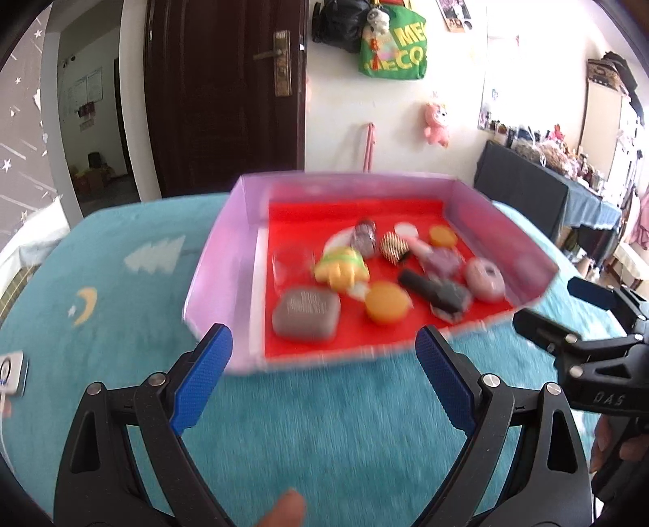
(1) Looking at this photo, what's the depth of the teal blanket seen at <325, 426>? A rough figure will do. Use a full sentence.
Solution: The scene depth at the teal blanket seen at <325, 426> is 5 in.
(2) How much farther off is the surface at <500, 145> than the surface at <151, 99>? A rough figure will do. Use a full sentence.
Solution: Relative to the camera, the surface at <500, 145> is deeper than the surface at <151, 99> by 10 in.
(3) In this picture, how far from the camera is the surface at <423, 112>? A rough figure will do. Use a full sentence.
Solution: In this image, the depth of the surface at <423, 112> is roughly 42 in.
(4) Find the depth of the surface at <387, 120>. A rough figure will do. Use a full sentence.
Solution: In this image, the depth of the surface at <387, 120> is roughly 43 in.
